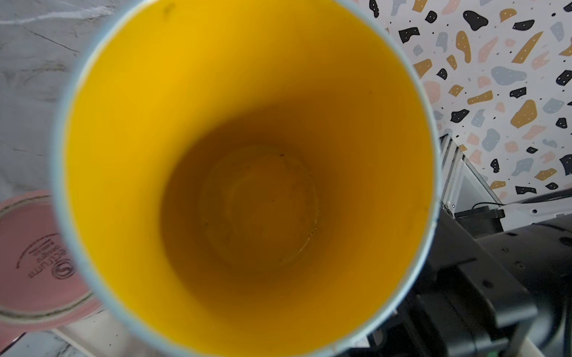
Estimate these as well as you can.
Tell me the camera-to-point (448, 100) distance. 24.9 in.
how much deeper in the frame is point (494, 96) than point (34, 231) 16.1 in.
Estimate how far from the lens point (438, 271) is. 3.3 in.
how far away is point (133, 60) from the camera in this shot 2.2 in.
